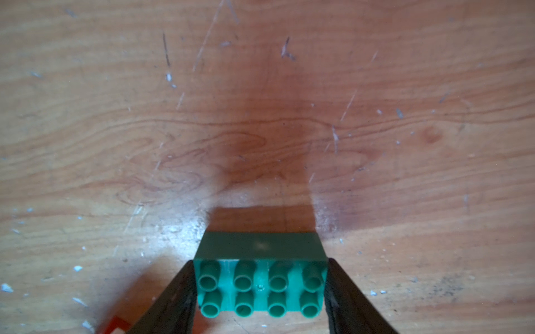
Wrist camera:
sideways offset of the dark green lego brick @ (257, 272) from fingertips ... left by 0.3 centimetres
